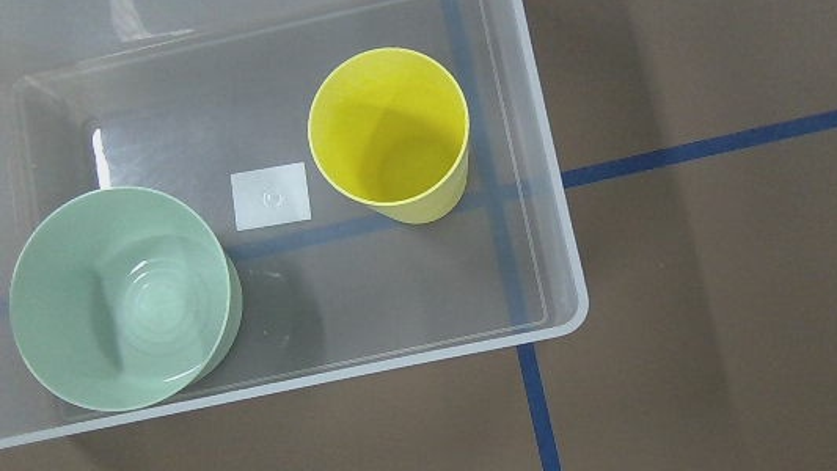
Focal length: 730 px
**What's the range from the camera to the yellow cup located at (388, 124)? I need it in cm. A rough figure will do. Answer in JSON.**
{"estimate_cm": 41}

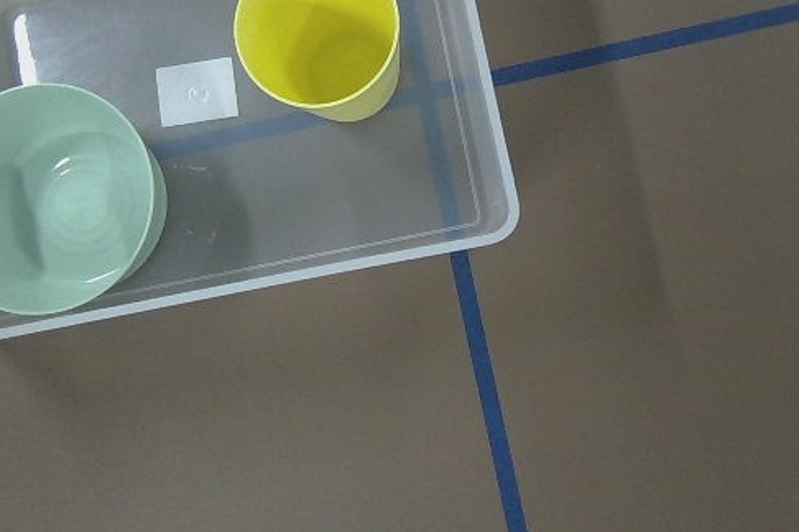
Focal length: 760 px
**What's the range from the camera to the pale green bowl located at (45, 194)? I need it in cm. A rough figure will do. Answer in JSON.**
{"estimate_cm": 43}

